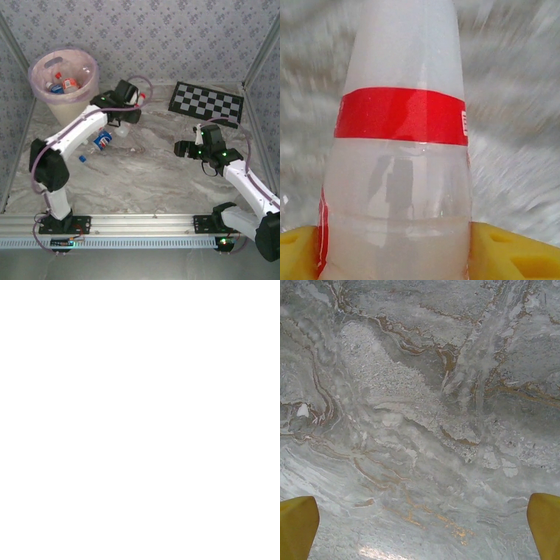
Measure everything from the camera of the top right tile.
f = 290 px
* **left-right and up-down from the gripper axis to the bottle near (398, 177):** Right: 0 cm / up: 3 cm
